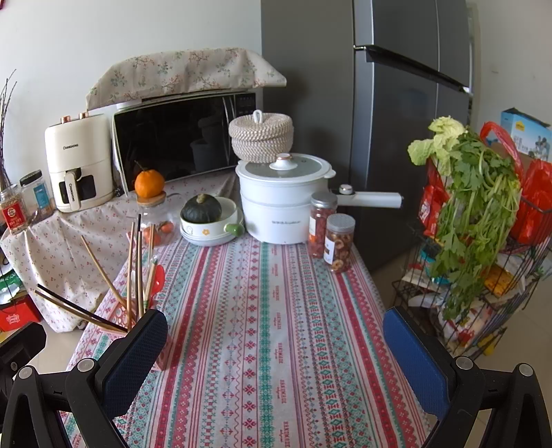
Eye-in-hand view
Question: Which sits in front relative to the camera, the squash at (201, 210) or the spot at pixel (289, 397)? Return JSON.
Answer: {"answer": "spot at pixel (289, 397)"}

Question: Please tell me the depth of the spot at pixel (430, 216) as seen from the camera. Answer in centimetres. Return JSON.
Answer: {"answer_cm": 47.6}

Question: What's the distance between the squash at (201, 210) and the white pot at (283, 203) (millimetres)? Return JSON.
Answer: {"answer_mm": 207}

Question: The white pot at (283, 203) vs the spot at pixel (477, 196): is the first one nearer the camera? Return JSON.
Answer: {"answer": false}

